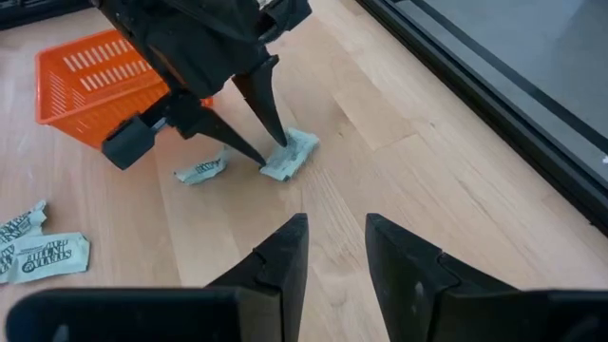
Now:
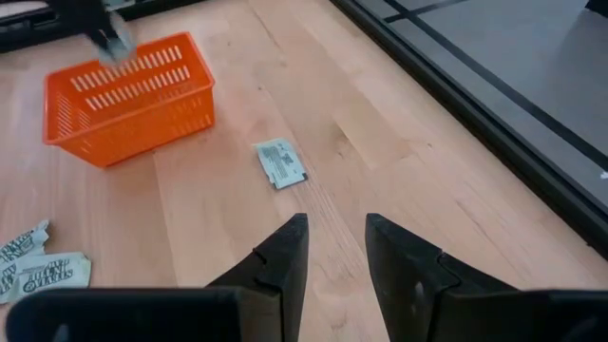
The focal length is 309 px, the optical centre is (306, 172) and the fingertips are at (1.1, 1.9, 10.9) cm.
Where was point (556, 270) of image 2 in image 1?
[558, 249]
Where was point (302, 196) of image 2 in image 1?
[302, 178]
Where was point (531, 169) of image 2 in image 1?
[535, 147]
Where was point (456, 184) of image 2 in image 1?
[458, 163]
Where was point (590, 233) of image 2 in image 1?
[593, 212]
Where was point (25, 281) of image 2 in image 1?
[23, 261]
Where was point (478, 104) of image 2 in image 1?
[482, 83]
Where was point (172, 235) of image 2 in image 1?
[171, 217]
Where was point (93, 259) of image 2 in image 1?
[92, 240]
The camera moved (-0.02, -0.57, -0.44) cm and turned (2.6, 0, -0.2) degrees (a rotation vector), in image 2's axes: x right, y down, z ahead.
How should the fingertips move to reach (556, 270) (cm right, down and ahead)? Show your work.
In image 1: (558, 249)
Lens distortion: small
With the camera's turn undone = (558, 249) rotated by (-2.6, 0, 0.2) degrees = (561, 265)
Disparity in x = 561 - 556 = 5 px, too small to triangulate
Depth by eye ≈ 22.5 cm
Right of the camera ≈ 18.4 cm
Down from the camera ≈ 7.2 cm
From the fingertips = (right, down, depth) - fingertips = (18.4, 7.2, 22.5) - (1.1, 1.9, 10.9) = (17.3, 5.3, 11.6) cm
Is that point where the fingertips would close? no
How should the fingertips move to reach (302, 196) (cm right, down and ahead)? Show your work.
In image 1: (302, 178)
Lens distortion: small
With the camera's turn undone = (302, 178) rotated by (-2.6, 0, 0.2) degrees = (302, 192)
Disparity in y = 192 - 196 = -4 px, too small to triangulate
Depth by eye ≈ 27.6 cm
Right of the camera = (x - centre x) * depth / focal length = (302 - 306) * 27.6 / 309 = -0.4 cm
Down from the camera = (y - centre y) * depth / focal length = (196 - 172) * 27.6 / 309 = 2.1 cm
From the fingertips = (right, down, depth) - fingertips = (-0.4, 2.1, 27.6) - (1.1, 1.9, 10.9) = (-1.5, 0.2, 16.7) cm
Is that point where the fingertips would close? no
